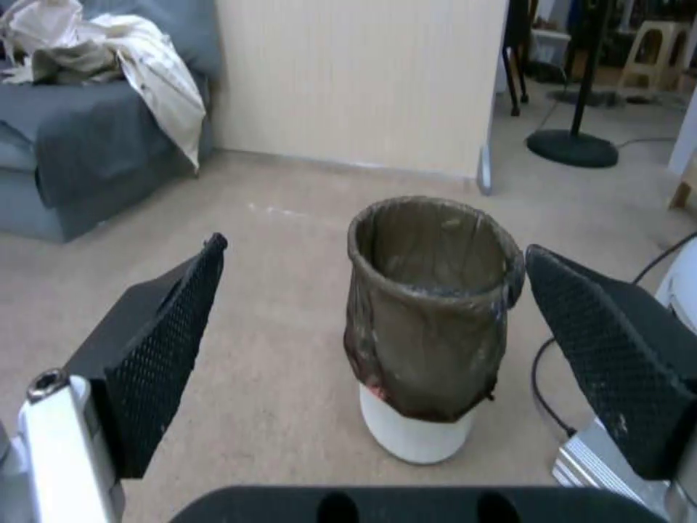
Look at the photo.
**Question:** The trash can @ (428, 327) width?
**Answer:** 23.5 cm.

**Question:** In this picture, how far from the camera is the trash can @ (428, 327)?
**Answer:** 45.5 cm.

